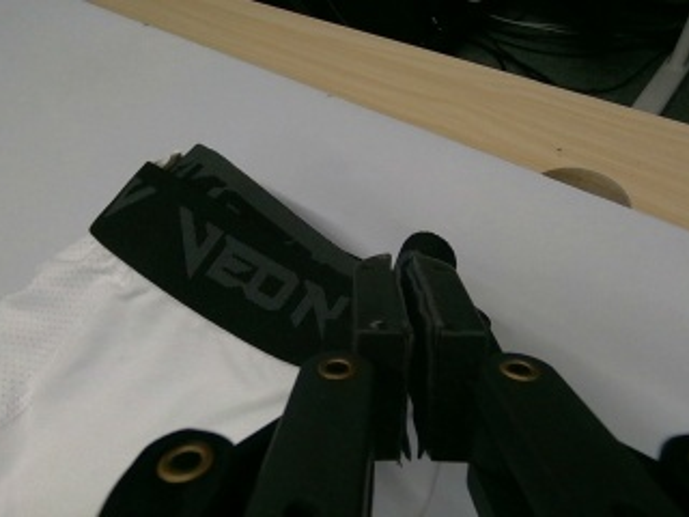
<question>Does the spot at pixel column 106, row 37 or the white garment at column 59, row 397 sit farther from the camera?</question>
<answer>the spot at pixel column 106, row 37</answer>
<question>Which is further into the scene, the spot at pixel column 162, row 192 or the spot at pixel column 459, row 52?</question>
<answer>the spot at pixel column 459, row 52</answer>
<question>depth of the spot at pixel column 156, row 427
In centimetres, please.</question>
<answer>~16.6 cm</answer>
